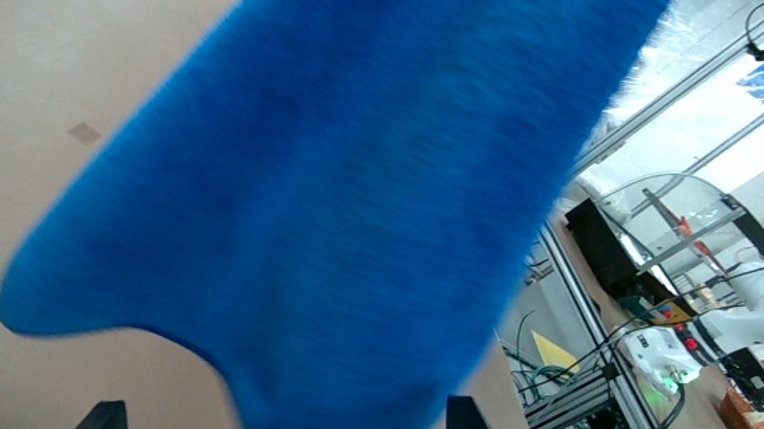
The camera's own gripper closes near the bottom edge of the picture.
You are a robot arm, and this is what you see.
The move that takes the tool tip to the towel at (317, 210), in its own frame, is 0.8 centimetres right, 6.0 centimetres up and 1.1 centimetres forward.
